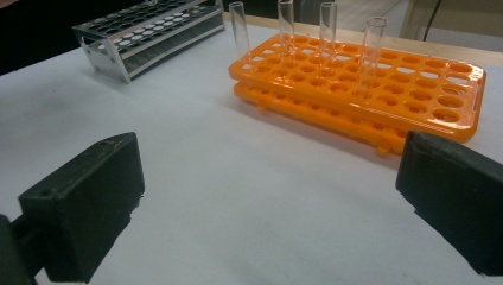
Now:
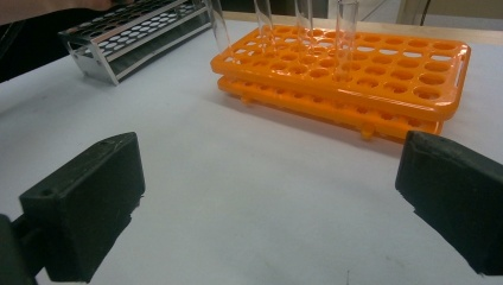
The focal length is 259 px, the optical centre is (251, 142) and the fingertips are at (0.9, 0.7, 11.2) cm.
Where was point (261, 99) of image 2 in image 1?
[277, 107]
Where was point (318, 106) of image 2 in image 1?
[334, 119]
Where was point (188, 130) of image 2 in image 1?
[202, 134]
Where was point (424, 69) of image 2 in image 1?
[442, 90]
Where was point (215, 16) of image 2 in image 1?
[238, 21]
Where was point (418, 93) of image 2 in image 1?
[437, 115]
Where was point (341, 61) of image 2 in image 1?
[361, 77]
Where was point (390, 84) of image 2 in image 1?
[410, 104]
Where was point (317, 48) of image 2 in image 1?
[336, 61]
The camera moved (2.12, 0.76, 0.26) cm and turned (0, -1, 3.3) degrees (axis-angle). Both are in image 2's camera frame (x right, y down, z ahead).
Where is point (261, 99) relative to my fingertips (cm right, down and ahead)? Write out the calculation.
Same point in image 1: (277, 107)
Lens distortion: small
With the camera's turn undone = (277, 107) rotated by (0, 1, -3.3) degrees = (280, 105)
Parallax in x = 280 - 261 = 19 px
Pixels from centre = 280 - 251 = 29 px
Depth = (focal length * move right - pixels from centre * move ahead) / parallax = (259 * 2.12 - 29 * 0.26) / 19 = (549.08 - 7.54) / 19 = 541.54 / 19 = 28.5 cm
Right of the camera = (x - centre x) * depth / focal length = (261 - 251) * 28.5 / 259 = 1.1 cm
Down from the camera = (y - centre y) * depth / focal length = (99 - 142) * 28.5 / 259 = -4.7 cm
From the fingertips = (right, down, depth) - fingertips = (1.1, -4.7, 28.5) - (0.9, 0.7, 11.2) = (0.2, -5.4, 17.3) cm
Between the fingers? no
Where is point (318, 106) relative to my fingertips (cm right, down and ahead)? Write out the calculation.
Same point in image 1: (334, 119)
Lens distortion: small
With the camera's turn undone = (334, 119) rotated by (0, 1, -3.3) degrees = (338, 114)
Parallax in x = 338 - 318 = 20 px
Pixels from centre = 338 - 251 = 87 px
Depth = (focal length * move right - pixels from centre * move ahead) / parallax = (259 * 2.12 - 87 * 0.26) / 20 = (549.08 - 22.62) / 20 = 526.46 / 20 = 26.3 cm
Right of the camera = (x - centre x) * depth / focal length = (318 - 251) * 26.3 / 259 = 6.8 cm
Down from the camera = (y - centre y) * depth / focal length = (106 - 142) * 26.3 / 259 = -3.7 cm
From the fingertips = (right, down, depth) - fingertips = (6.8, -3.7, 26.3) - (0.9, 0.7, 11.2) = (5.9, -4.4, 15.1) cm
Between the fingers? no
